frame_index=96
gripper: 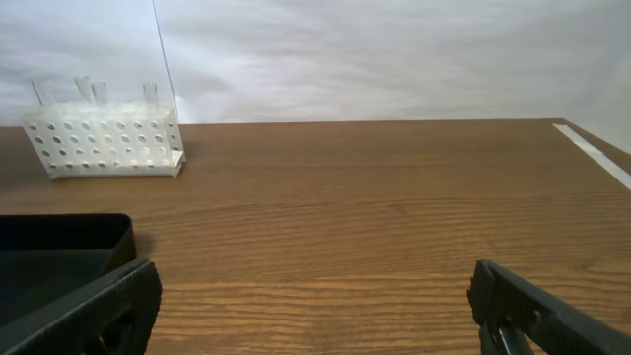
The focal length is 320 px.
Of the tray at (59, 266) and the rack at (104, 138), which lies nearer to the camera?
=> the tray
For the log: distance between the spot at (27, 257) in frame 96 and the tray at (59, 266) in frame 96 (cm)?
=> 4.0 centimetres
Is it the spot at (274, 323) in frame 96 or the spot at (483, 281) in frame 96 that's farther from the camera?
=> the spot at (274, 323) in frame 96
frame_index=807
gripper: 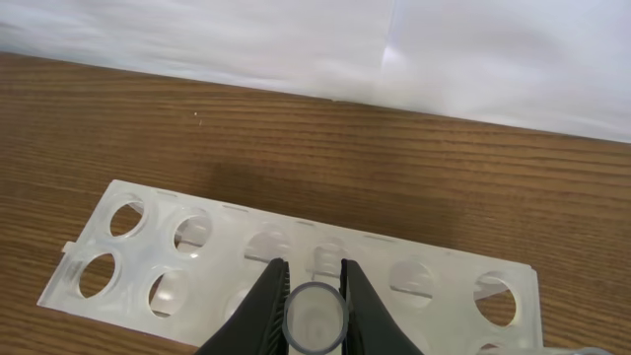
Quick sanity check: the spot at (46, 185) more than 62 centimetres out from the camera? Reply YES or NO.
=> NO
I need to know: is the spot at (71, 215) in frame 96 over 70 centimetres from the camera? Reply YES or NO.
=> NO
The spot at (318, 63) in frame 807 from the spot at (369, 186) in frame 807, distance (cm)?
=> 10.4 centimetres
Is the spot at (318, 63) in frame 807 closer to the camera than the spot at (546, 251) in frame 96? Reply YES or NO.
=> YES
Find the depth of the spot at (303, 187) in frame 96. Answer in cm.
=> 44.2 centimetres
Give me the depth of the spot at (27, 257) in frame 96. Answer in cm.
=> 32.6 centimetres
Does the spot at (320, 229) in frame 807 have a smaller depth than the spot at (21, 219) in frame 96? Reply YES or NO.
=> YES
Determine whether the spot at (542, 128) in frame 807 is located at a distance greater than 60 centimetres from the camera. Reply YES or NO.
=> NO
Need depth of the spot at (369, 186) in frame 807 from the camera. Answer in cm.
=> 24.1 centimetres
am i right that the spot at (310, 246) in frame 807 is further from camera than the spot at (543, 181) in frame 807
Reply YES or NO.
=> NO
